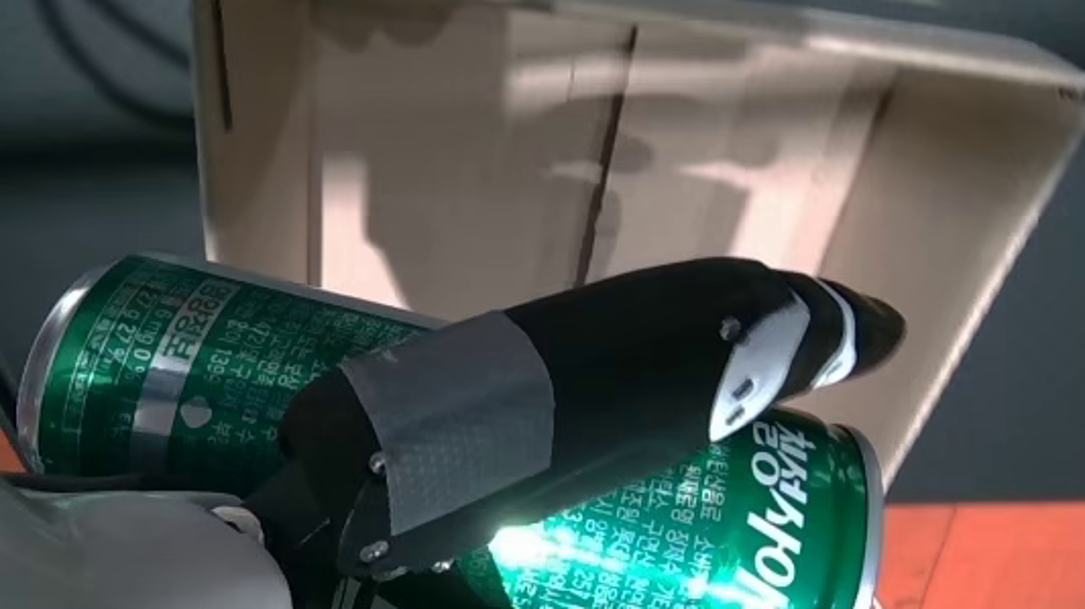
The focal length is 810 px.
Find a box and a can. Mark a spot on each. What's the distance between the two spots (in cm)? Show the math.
Box: pixel (459, 123), depth ≈ 29.5 cm
Can: pixel (717, 581), depth ≈ 11.5 cm
Gap across the image ≈ 13.2 cm
Depth gap = 29.5 − 11.5 = 18.0 cm
Distance = √(gap across the image² + depth gap²) = √(13.2² + 18.0²) = 22.3 cm
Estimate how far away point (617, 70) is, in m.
0.28
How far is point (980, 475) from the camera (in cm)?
38.5
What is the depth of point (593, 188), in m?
0.31
